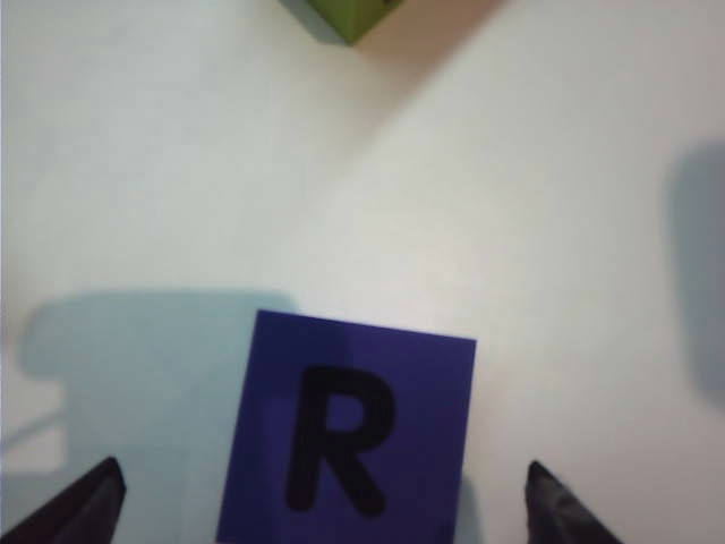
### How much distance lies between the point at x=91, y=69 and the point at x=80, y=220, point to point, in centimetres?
5.0

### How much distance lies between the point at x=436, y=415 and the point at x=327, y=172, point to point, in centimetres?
9.0

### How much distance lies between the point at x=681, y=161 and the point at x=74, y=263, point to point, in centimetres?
20.5

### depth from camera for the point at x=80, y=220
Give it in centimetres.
16.4

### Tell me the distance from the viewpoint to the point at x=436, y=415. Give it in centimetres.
11.7

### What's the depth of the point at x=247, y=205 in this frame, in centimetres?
16.8

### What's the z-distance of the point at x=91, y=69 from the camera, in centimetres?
16.9

